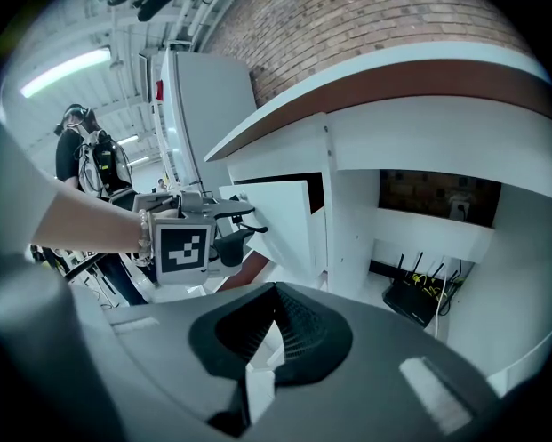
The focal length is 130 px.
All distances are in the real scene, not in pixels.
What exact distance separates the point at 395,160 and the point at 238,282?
1.655ft

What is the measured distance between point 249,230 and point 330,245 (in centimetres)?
15.1

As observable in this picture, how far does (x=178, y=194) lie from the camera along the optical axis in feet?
0.487

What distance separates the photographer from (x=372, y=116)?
10.3cm

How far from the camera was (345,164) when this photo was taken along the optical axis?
15.4 centimetres

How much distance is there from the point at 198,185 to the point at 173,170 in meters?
0.545

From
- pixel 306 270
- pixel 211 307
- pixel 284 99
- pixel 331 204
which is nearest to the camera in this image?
pixel 211 307

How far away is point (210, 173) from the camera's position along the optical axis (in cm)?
64.3

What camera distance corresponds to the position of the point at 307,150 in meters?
0.172

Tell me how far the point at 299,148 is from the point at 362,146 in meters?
0.087

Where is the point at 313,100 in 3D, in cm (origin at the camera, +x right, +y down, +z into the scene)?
(3.6, -11.5, 9.8)

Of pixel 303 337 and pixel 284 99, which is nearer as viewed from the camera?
pixel 303 337

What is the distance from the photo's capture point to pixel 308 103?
0.347 feet

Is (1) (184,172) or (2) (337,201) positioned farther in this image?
(1) (184,172)

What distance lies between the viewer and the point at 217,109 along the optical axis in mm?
577

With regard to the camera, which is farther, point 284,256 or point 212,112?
point 212,112

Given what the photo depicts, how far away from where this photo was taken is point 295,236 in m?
0.207

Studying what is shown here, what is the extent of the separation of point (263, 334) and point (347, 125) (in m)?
0.230

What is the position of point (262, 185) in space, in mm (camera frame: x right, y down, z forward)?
(-21, -57, 210)

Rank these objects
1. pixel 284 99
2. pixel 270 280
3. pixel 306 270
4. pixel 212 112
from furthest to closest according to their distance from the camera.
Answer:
pixel 212 112
pixel 270 280
pixel 306 270
pixel 284 99

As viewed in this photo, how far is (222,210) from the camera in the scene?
19.4 cm

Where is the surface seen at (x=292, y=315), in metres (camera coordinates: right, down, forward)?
(0.011, 0.064, 0.080)

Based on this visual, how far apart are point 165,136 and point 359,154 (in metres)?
1.310
